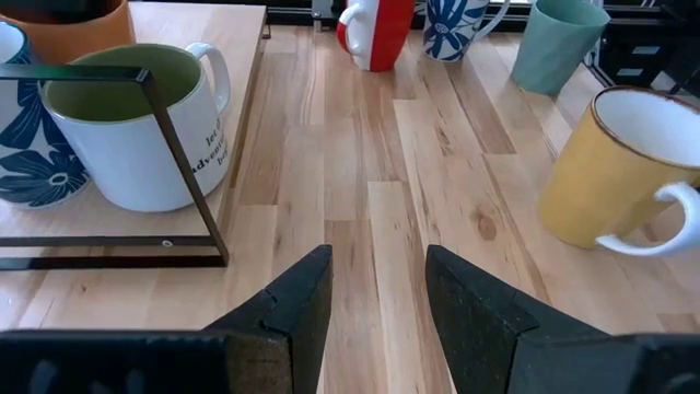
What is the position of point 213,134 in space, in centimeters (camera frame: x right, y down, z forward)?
(-10.0, -4.8, 25.6)

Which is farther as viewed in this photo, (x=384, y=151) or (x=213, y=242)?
(x=384, y=151)

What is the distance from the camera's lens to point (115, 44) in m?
0.280

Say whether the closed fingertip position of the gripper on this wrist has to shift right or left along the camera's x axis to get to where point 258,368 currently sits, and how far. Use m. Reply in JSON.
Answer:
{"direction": "left", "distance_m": 0.021}

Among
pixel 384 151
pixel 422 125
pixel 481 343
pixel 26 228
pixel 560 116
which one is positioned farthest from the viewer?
pixel 560 116

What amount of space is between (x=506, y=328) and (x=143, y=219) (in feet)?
0.893

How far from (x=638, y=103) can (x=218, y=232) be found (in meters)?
0.354

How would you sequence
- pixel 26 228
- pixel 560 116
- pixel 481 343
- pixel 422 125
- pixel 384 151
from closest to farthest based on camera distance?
pixel 481 343
pixel 26 228
pixel 384 151
pixel 422 125
pixel 560 116

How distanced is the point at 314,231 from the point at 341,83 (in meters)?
0.243

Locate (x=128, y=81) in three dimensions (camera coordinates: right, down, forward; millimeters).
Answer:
(-98, -52, 154)

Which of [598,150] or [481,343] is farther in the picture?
[598,150]

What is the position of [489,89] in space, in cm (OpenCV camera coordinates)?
(19.0, -15.4, 48.9)

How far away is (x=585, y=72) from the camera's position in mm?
533

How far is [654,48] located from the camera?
2.042ft

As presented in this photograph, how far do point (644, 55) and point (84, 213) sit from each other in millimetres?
858

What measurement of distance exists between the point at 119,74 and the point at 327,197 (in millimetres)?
217

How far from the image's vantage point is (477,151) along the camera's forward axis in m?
0.405

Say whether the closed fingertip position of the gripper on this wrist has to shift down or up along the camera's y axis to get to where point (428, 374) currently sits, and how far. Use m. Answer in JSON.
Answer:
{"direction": "down", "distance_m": 0.104}

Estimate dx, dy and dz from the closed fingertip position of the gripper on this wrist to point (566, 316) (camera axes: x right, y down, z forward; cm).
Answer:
(2.9, 0.2, -4.5)

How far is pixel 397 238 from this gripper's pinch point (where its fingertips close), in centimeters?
21.6

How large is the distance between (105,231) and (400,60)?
43.4 cm

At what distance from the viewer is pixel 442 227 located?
33.3 cm

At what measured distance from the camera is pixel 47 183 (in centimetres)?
24.5

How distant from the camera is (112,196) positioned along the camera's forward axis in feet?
0.819

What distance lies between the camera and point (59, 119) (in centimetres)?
20.1

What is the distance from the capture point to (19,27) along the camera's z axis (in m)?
0.221

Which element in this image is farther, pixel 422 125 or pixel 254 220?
pixel 422 125
